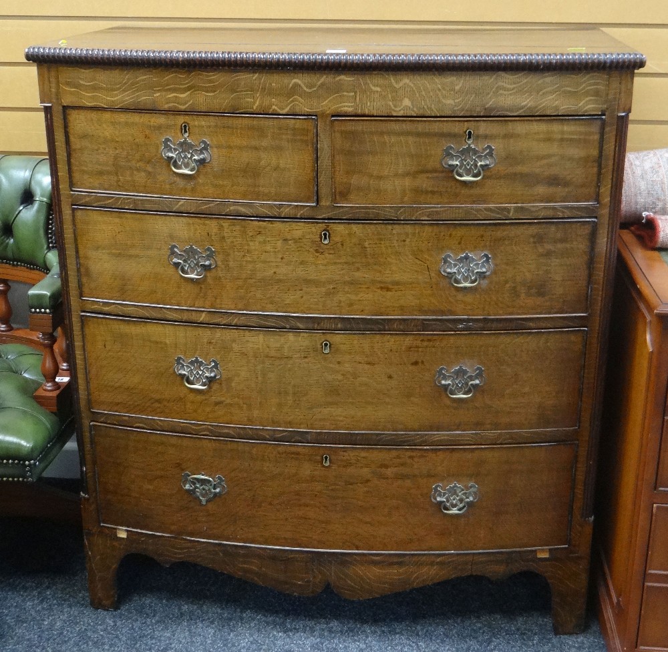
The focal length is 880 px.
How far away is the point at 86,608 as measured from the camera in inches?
101

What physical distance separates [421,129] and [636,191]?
744mm

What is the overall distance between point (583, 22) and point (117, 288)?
154cm

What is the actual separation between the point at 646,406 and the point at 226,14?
1.65 meters

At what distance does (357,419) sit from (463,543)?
451 mm

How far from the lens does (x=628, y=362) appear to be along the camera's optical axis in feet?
7.37

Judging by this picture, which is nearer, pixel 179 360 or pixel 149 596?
pixel 179 360

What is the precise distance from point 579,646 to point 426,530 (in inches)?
22.1

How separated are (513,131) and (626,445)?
0.88 meters

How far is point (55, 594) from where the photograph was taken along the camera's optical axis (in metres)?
2.61

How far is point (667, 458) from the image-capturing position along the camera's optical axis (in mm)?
2088

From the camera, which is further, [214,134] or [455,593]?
[455,593]

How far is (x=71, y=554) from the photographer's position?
2.78 metres

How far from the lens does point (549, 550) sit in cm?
232

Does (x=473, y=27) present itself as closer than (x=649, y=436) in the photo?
No

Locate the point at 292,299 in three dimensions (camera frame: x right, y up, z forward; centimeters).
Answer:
(-10, 6, 210)

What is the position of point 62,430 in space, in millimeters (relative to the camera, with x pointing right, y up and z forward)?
(-731, -282, 2381)

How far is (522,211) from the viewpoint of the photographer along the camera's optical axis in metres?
2.00

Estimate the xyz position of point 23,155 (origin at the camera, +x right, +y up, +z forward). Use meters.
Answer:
(-0.99, 0.55, 2.82)

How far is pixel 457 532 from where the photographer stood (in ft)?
7.52

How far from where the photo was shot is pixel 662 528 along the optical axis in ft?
7.03
